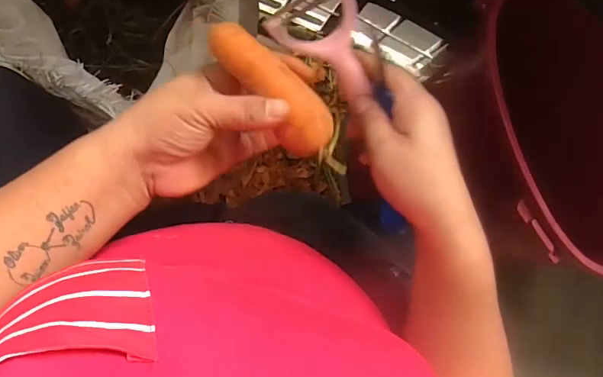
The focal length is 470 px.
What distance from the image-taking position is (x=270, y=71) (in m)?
0.29

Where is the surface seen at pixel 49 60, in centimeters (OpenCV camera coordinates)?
(-30.5, -17.6, 52.1)

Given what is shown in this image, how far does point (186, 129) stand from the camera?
283 mm

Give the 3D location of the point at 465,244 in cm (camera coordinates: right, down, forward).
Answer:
(11.6, 3.3, 31.2)

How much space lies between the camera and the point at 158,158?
0.957 ft

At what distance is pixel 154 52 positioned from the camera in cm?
72.8

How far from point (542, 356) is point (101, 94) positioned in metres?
1.25

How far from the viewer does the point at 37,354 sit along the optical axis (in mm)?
176

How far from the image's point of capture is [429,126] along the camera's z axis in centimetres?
31.3

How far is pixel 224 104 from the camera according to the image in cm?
28.4

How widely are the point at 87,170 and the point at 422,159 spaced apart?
0.22 m

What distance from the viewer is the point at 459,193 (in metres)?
0.31

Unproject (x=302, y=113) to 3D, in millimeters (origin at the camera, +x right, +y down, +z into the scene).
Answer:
(2, -47, 296)

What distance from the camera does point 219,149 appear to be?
0.34m
